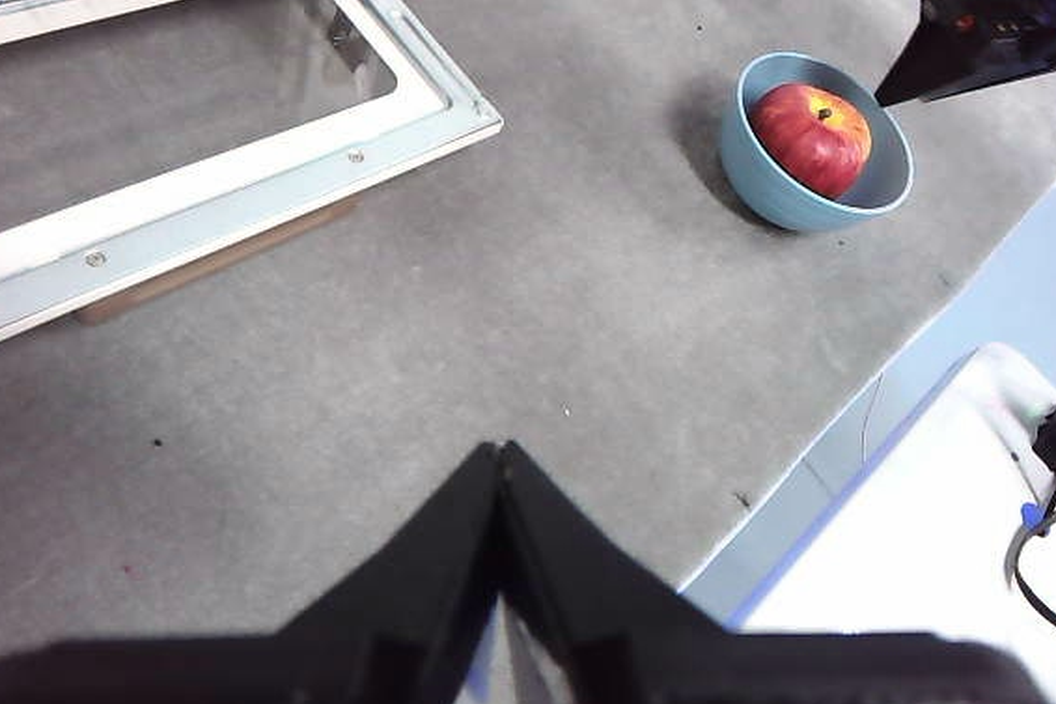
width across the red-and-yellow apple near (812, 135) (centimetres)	7.4
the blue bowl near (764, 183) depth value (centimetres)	49.3
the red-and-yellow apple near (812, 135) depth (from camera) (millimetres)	496
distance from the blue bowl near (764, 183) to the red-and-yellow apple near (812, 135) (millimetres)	41
